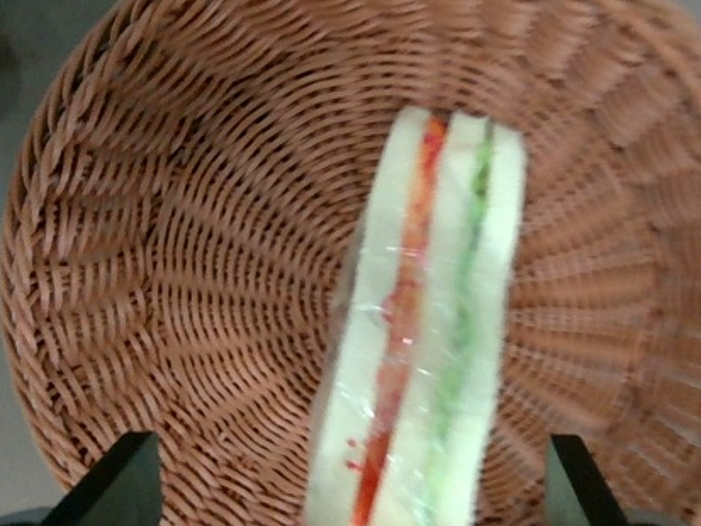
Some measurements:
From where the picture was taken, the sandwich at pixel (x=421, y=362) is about 198 millimetres away.
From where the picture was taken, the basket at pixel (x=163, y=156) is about 274 millimetres away.
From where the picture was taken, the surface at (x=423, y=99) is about 261 millimetres away.
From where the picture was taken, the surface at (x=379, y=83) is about 263 millimetres away.
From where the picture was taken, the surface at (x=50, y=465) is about 272 millimetres away.
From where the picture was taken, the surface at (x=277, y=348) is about 296 millimetres away.
